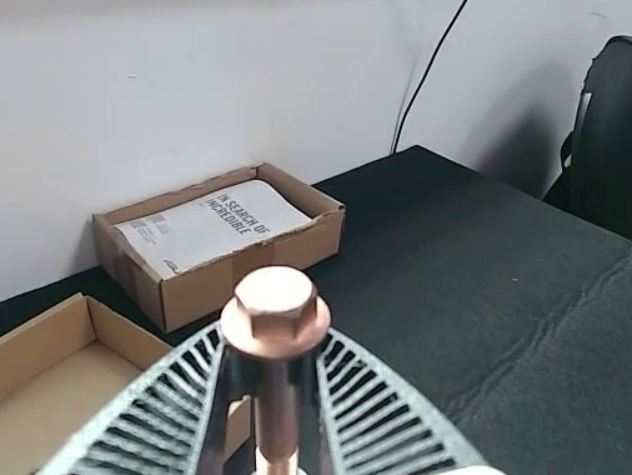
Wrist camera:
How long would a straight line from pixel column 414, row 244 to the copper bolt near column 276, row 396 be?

Estimated: 49.2 centimeters.

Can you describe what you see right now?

I see my gripper holding a copper-coloured bolt above a table with a dark cloth, with two open cardboard boxes on the left, a white wall behind and a dark bag-like object on the right.

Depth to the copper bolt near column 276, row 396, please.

11.9 centimeters.

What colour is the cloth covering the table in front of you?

The cloth on the table is black.

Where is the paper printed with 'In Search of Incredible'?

It is in the cardboard box next to the wall.

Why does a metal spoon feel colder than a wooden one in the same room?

Metal conducts heat away from your hand faster than wood does, so it feels colder.

